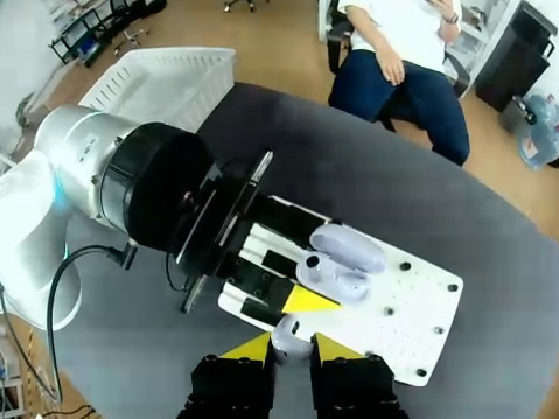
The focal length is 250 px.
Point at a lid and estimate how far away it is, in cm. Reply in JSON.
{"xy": [347, 250], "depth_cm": 14.0}
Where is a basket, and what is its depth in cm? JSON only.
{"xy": [165, 81], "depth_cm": 39.0}
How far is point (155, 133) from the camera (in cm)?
9.6
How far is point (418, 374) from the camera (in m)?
0.27
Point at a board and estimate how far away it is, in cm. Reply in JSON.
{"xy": [409, 314], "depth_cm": 28.7}
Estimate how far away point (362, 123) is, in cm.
35.7
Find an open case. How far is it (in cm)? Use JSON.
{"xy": [333, 281], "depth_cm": 14.7}
